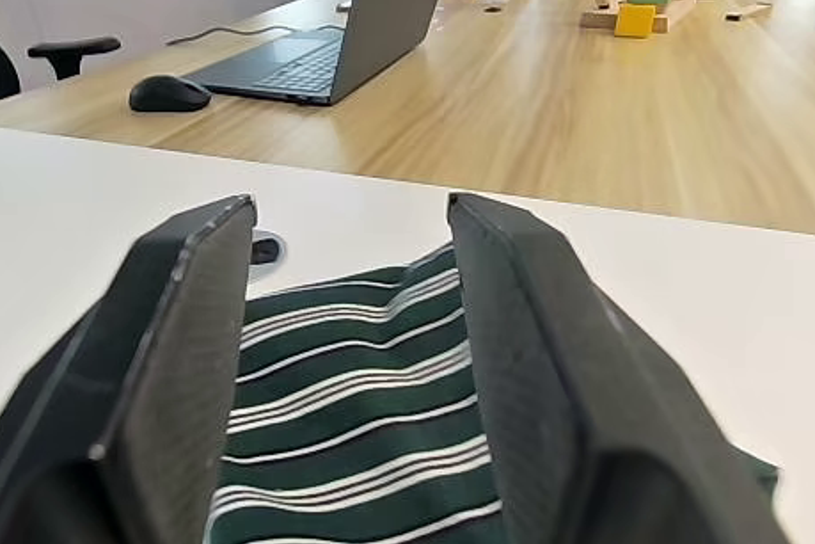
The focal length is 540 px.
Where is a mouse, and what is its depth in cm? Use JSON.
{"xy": [158, 93], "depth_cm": 62.2}
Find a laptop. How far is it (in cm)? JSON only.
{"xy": [313, 66], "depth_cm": 72.5}
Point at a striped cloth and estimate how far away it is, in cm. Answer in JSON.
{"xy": [356, 493], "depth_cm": 18.5}
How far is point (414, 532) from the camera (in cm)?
17.4
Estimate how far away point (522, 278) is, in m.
0.07
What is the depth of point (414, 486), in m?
0.18
